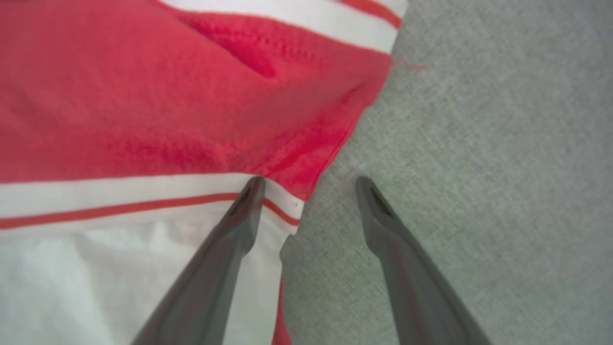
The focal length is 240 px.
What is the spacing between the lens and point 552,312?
11.1cm

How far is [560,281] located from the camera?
10.4cm

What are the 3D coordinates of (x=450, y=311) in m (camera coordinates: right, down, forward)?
(0.035, 0.034, 0.055)

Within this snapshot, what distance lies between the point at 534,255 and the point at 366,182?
85mm

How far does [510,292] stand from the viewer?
105 mm

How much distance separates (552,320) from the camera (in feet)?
0.374

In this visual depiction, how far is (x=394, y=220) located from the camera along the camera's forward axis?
82 mm

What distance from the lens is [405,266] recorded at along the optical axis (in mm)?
68

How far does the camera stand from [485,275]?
0.339 feet

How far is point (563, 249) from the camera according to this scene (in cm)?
10.0

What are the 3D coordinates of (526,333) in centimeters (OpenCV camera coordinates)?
(11.6, 8.6, 11.5)

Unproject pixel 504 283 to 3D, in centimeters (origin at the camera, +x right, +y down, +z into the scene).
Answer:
(9.2, 5.3, 10.4)

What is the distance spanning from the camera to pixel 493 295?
0.347ft

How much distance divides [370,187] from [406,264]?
34 millimetres

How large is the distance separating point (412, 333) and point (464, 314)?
14 mm
